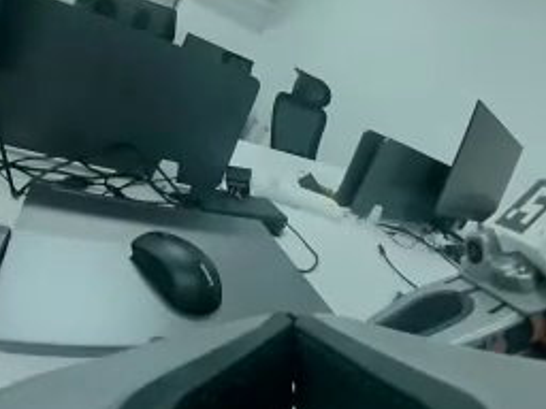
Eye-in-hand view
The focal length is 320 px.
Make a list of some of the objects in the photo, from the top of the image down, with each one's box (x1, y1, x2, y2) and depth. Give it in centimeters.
- black office chair: [271, 72, 331, 160], 174.4 cm
- black computer monitor: [435, 102, 523, 224], 101.7 cm
- black computer monitor: [335, 130, 384, 209], 87.9 cm
- black computer mouse: [130, 232, 222, 317], 29.6 cm

